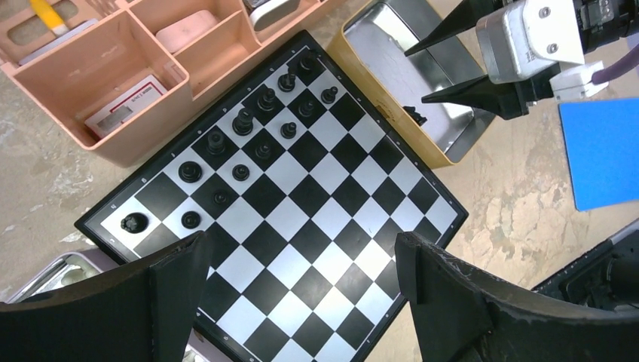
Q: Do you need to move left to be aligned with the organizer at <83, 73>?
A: yes
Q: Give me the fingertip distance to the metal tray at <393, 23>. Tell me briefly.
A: 34.0 cm.
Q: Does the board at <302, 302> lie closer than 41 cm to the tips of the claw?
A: yes
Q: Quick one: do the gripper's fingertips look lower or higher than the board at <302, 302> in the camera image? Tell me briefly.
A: In the camera image, the gripper's fingertips appear higher than the board at <302, 302>.
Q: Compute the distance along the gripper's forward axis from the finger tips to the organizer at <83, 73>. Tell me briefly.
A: 14.2 cm or so.
